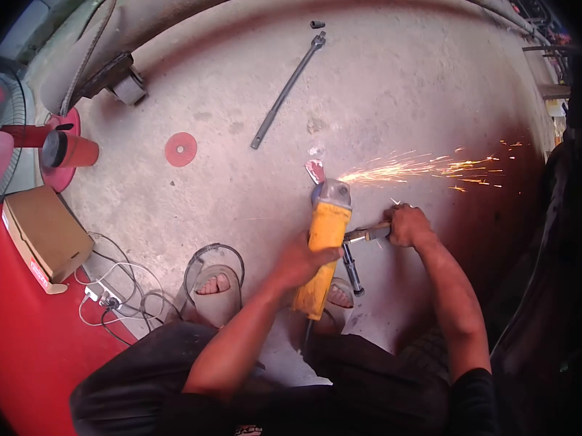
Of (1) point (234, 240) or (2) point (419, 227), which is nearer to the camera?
(2) point (419, 227)

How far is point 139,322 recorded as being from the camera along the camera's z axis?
0.513 metres

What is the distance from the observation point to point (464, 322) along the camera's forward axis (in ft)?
0.819

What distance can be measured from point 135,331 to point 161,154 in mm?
539

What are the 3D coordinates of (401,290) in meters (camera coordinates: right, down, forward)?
(0.353, 0.229, 0.619)

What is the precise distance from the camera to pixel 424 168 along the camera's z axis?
0.531 metres

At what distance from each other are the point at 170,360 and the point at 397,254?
628mm

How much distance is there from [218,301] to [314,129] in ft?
1.512

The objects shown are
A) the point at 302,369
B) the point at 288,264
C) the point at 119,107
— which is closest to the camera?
the point at 288,264

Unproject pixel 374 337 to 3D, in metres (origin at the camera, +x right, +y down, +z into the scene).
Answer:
(0.284, 0.399, 0.629)

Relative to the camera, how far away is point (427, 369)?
1.271 ft

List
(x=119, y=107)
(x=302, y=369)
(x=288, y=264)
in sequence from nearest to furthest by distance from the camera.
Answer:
1. (x=288, y=264)
2. (x=119, y=107)
3. (x=302, y=369)

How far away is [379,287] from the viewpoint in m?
0.605

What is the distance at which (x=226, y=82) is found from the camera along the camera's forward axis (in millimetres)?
442

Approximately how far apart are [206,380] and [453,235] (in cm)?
79.3

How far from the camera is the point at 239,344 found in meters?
0.296

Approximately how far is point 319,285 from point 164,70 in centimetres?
61.2

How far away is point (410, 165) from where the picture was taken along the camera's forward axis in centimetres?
53.4

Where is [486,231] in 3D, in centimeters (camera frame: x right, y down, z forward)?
(73.1, 3.8, 58.6)

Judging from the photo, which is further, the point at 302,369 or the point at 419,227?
the point at 302,369

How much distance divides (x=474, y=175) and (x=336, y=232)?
1.899 ft

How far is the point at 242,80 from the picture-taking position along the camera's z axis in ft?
1.463

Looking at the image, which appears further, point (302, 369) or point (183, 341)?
point (302, 369)
